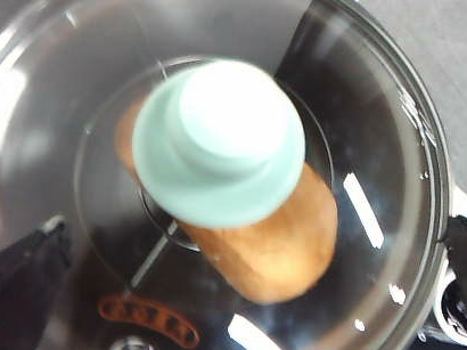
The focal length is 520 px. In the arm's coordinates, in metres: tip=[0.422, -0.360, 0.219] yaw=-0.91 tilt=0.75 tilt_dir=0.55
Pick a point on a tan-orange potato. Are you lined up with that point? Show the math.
Tan-orange potato: at (273, 235)
Going straight down, the gripper lands at: (248, 256)
Gap right in the picture ≈ 0.009 m
Gap up in the picture ≈ 0.006 m
Picture right, in the arm's axes = (cos(yaw), sin(yaw)) = (cos(-0.91), sin(-0.91)) = (0.614, -0.790)
Picture up, in the arm's axes = (-sin(yaw), cos(yaw)) = (0.790, 0.614)
Move = gap right · picture right + gap up · picture up = 0.009 · (0.614, -0.790) + 0.006 · (0.790, 0.614) = (0.010, -0.003) m
Goal = tip + move = (0.422, -0.360) + (0.010, -0.003) = (0.432, -0.363) m
Distance to move = √(0.010² + (-0.003)²) = 0.010 m
Lined up (within 0.02 m)? 0.010 < 0.02, so yes
